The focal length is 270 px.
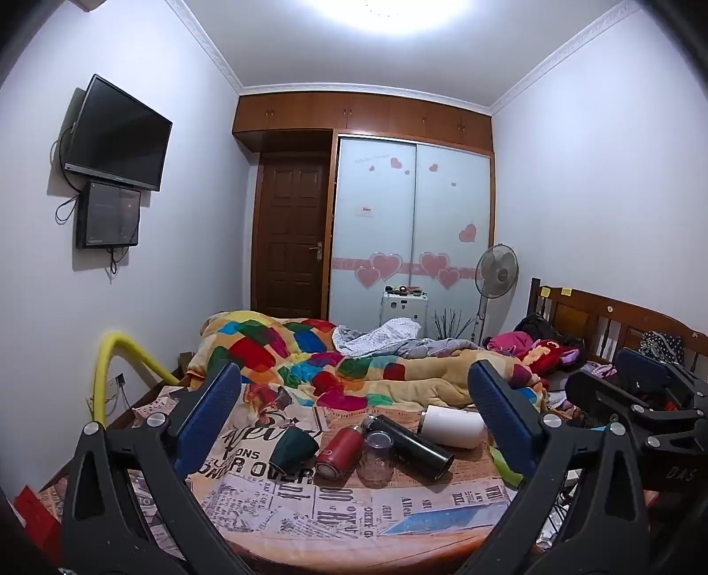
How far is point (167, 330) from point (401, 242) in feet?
6.591

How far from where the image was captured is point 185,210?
1645 mm

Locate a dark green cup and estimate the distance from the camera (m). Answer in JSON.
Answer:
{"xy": [293, 450], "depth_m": 0.419}

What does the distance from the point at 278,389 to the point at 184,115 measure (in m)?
1.863

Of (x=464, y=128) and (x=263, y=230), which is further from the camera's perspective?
(x=263, y=230)

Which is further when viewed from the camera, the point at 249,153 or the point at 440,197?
the point at 249,153

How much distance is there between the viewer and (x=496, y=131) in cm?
211.2

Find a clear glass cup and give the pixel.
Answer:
[376,456]

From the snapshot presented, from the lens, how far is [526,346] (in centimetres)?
131.4

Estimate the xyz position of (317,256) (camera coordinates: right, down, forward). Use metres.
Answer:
(-0.405, -0.313, 2.967)

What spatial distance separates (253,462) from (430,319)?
2172 millimetres

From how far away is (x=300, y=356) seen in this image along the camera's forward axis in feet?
3.682

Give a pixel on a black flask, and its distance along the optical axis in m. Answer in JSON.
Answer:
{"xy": [409, 447], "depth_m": 0.440}

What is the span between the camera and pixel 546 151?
1.411 metres

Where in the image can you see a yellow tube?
(101, 372)

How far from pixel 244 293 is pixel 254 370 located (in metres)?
2.394

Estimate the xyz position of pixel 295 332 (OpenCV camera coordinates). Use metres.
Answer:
(-0.273, 0.218, 1.218)

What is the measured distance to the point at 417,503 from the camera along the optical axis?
350 mm

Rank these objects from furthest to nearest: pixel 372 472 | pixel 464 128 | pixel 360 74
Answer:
pixel 464 128
pixel 360 74
pixel 372 472

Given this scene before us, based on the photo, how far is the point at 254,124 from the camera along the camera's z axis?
2.152 m

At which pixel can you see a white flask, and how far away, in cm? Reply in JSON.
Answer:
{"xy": [452, 427], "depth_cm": 47.6}

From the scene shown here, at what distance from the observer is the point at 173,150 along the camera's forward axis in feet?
4.379

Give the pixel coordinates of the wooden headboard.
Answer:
[620,319]
